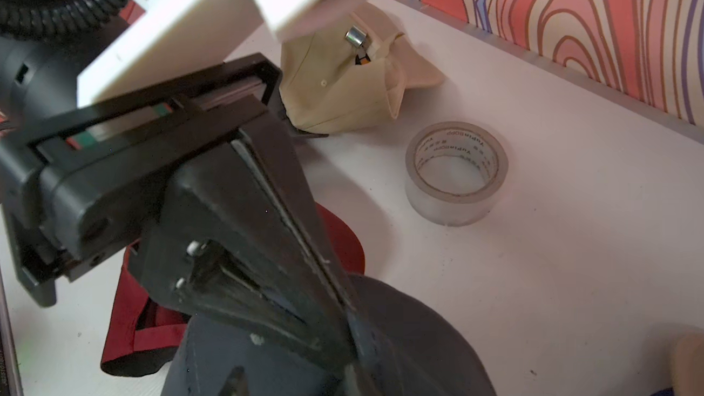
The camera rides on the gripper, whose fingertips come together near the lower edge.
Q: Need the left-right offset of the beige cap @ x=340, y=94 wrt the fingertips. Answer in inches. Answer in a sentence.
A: The left/right gap between the gripper fingers and the beige cap @ x=340, y=94 measures 1.7 in to the right.
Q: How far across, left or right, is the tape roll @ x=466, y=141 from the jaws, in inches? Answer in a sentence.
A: Taken left-right from the claw, the tape roll @ x=466, y=141 is located 7.2 in to the right.
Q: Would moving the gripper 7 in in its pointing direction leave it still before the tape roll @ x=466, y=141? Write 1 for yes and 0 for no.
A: 1
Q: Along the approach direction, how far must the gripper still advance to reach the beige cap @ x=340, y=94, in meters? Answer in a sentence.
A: The forward distance from the fingertips along the gripper's pointing direction to the beige cap @ x=340, y=94 is 0.340 m.
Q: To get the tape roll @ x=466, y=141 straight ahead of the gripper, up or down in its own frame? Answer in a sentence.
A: To aim directly at the tape roll @ x=466, y=141, the end effector must shift, in its own frame, down.
